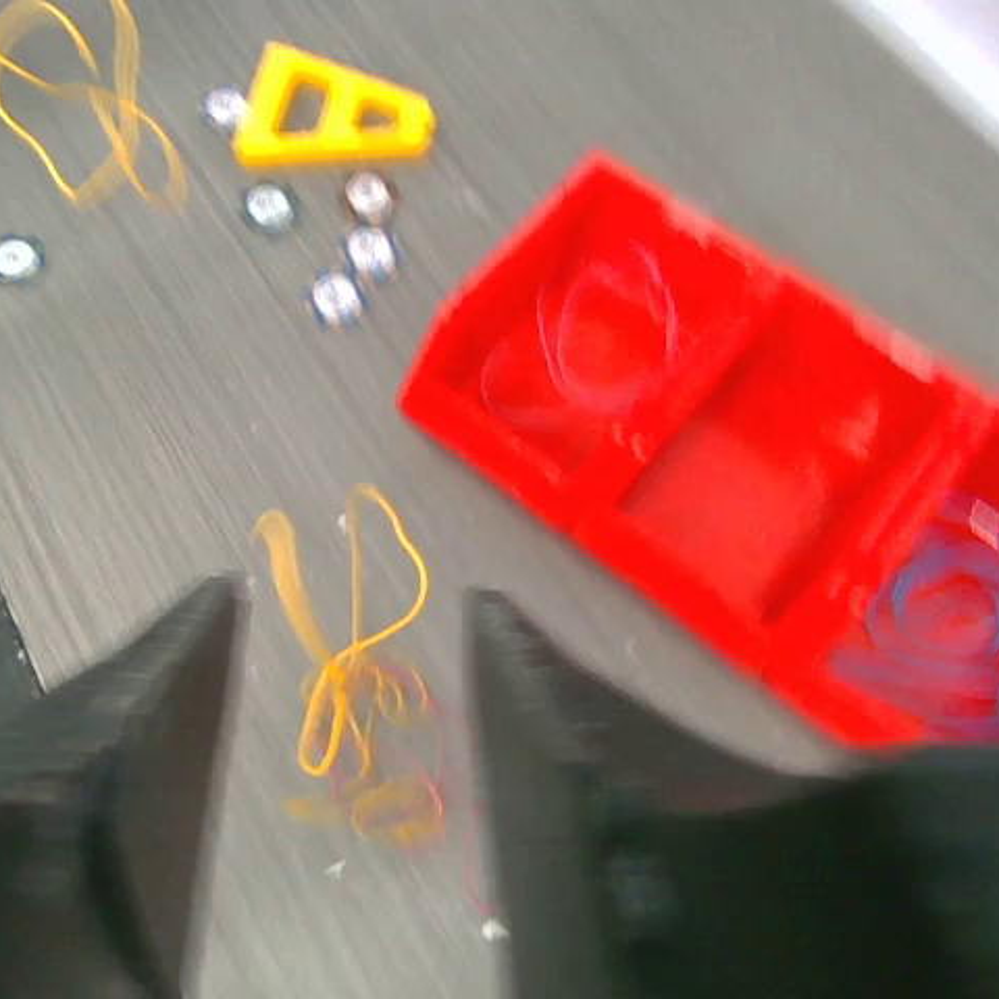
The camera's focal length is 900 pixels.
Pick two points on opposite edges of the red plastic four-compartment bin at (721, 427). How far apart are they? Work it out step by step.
Actual span ≈ 18.3 cm
Edge pixels: (751, 672), (942, 359)
Span in pixels = √((942 - 751)² + (672 - 359)²) = 367 px
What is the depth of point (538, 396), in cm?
53.9
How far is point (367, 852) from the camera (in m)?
0.457
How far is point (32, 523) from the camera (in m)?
0.536
